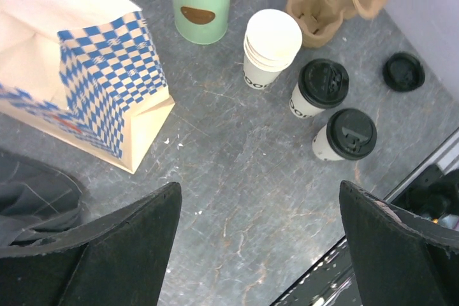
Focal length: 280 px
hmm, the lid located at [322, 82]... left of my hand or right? right
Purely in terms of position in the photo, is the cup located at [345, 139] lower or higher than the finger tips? higher
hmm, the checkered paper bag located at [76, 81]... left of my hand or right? left
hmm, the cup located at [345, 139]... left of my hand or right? right
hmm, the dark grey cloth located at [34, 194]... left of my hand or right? left
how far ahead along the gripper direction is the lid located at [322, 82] ~30.3 cm
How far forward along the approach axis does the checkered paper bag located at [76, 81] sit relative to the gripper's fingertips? ~14.0 cm
